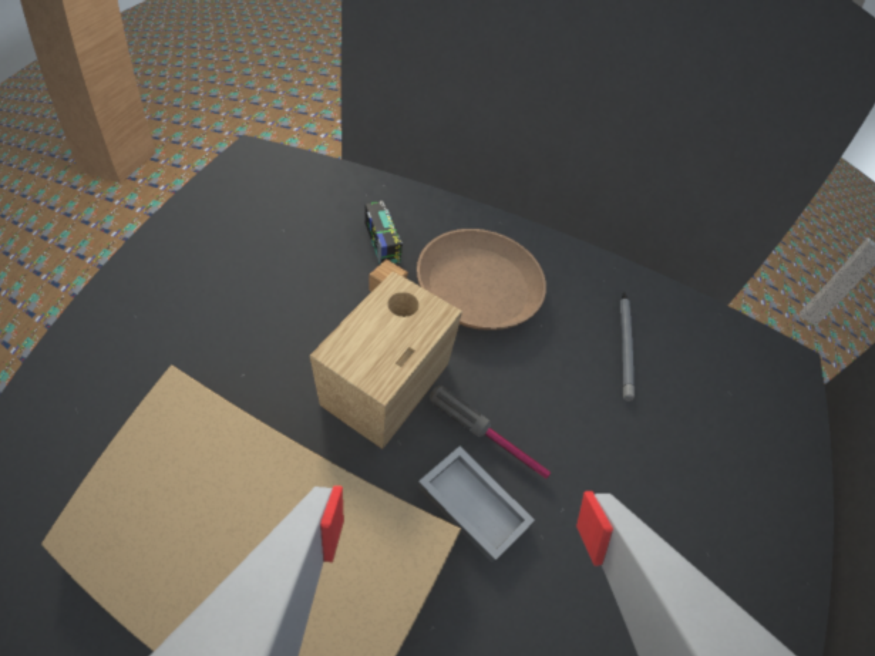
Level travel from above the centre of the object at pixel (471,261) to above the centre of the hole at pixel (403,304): 11 centimetres
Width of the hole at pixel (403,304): 2 centimetres
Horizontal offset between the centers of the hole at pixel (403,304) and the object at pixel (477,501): 13 centimetres
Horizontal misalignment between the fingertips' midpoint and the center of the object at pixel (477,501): 7 centimetres
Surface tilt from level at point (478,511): 0°
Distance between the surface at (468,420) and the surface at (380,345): 9 centimetres
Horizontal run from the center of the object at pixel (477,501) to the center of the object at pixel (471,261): 19 centimetres
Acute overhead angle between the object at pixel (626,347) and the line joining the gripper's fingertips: 80°
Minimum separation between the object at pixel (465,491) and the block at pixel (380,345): 4 centimetres
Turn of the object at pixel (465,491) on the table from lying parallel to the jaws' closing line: 45°
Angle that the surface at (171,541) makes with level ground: 0°
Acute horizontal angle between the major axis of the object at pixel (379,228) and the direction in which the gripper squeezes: 69°
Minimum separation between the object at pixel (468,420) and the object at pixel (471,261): 6 centimetres
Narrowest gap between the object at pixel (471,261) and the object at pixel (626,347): 8 centimetres
